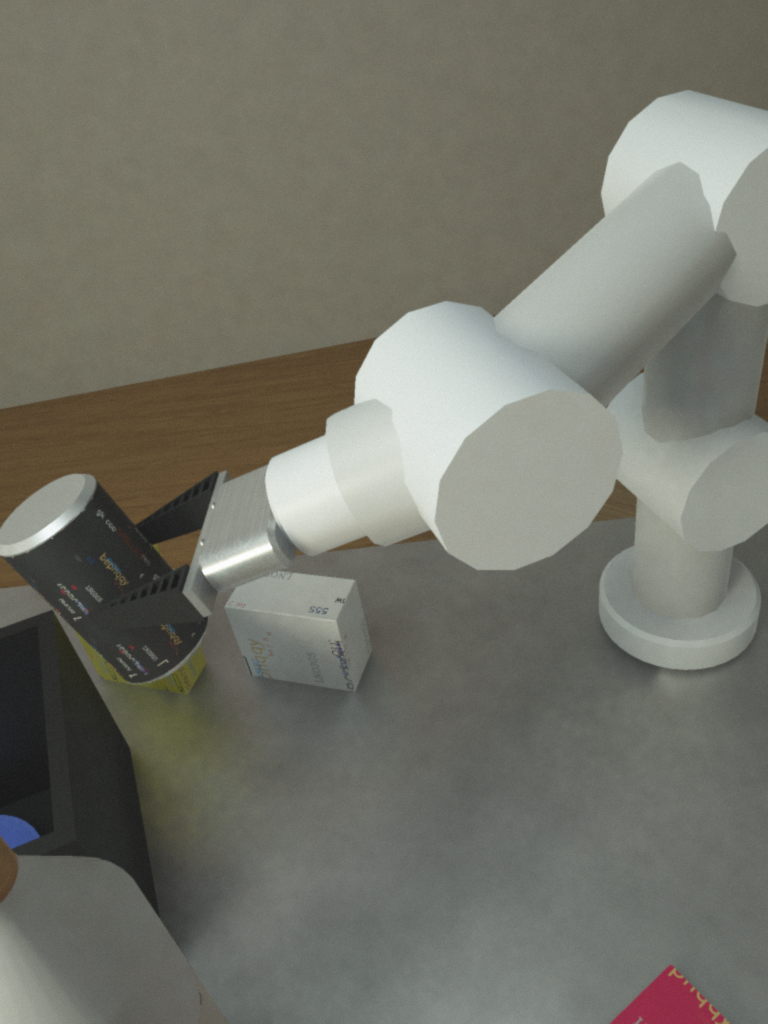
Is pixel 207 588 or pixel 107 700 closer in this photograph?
pixel 207 588

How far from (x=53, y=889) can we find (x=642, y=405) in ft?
1.602

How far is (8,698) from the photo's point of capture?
633 mm

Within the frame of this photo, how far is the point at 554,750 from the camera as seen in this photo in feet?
2.170

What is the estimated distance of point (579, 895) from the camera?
0.572 m

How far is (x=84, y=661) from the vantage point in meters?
0.811

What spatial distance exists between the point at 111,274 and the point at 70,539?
254.6 cm

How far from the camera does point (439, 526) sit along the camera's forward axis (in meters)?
0.392

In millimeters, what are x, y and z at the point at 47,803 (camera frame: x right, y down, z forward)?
(-273, 237, 689)

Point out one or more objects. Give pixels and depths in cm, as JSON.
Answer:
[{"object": "box", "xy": [301, 629], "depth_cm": 69.9}]

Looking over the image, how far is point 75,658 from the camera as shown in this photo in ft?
2.084

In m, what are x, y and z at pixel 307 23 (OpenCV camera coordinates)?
(-0.216, -1.380, 2.395)

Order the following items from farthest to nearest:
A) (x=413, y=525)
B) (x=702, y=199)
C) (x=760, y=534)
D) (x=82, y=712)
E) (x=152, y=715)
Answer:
(x=760, y=534) → (x=152, y=715) → (x=82, y=712) → (x=702, y=199) → (x=413, y=525)

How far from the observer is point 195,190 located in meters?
2.637

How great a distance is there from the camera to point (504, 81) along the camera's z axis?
255.0cm

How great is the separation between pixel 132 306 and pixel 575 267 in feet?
8.643

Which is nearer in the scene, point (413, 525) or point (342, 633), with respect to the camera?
point (413, 525)

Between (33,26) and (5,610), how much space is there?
2.105m
